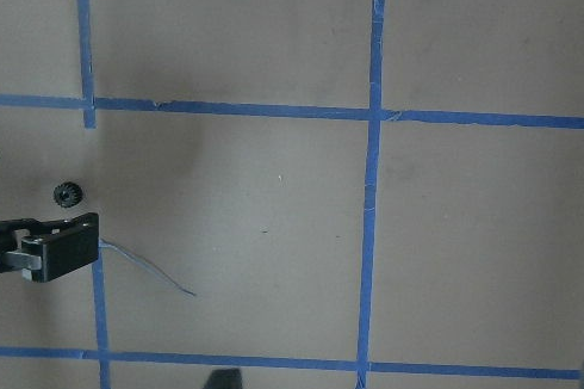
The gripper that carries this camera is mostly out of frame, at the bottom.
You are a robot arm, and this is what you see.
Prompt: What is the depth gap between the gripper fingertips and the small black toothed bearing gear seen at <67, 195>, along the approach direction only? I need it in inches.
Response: about 13.0 in

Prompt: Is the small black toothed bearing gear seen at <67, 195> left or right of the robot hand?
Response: left

